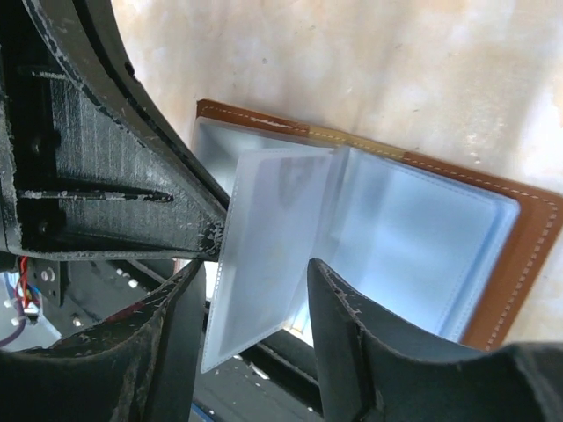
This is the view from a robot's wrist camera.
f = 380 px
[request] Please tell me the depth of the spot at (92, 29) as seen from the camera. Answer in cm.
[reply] 12.4 centimeters
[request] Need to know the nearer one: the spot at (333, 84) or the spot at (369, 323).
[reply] the spot at (369, 323)
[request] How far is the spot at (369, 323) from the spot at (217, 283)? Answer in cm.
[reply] 6.4 centimeters
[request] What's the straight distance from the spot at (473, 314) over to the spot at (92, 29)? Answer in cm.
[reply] 16.8 centimeters
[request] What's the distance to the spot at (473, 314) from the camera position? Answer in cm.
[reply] 14.2 centimeters
